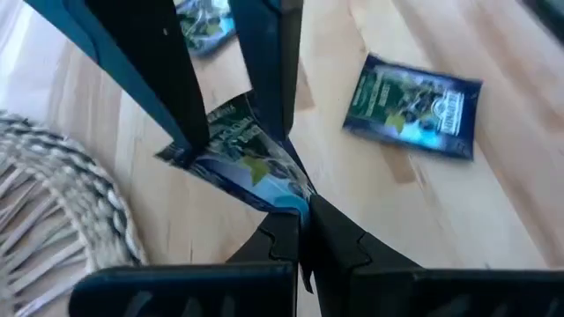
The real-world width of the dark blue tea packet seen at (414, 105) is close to 7 centimeters.
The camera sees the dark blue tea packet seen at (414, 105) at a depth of 18 centimeters.
